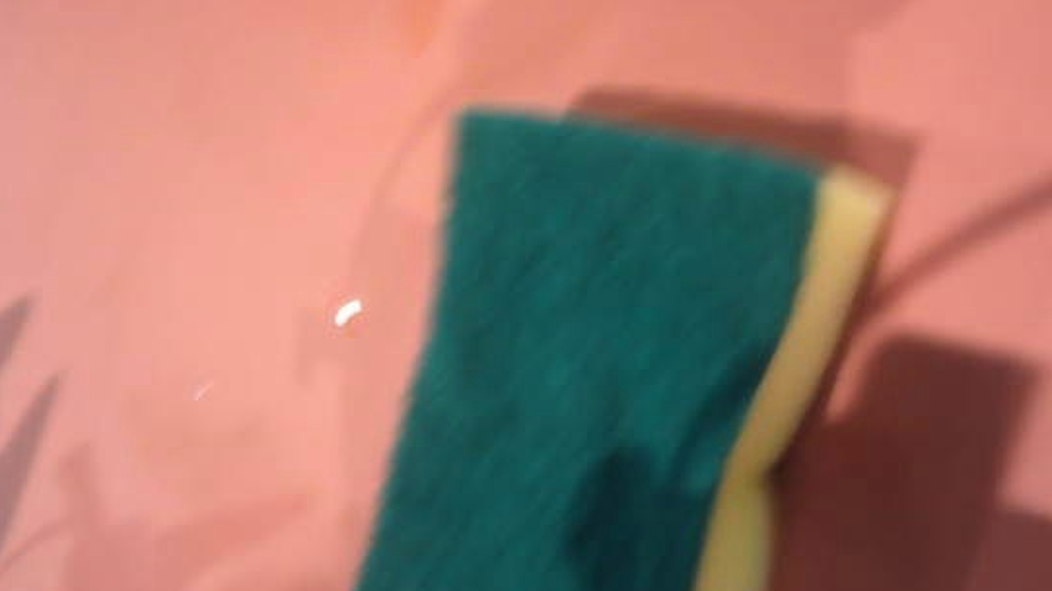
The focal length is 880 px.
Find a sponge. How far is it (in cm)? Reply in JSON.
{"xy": [562, 580], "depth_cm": 13.9}
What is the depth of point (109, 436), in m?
0.29
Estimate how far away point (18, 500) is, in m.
0.33
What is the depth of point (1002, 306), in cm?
12.8
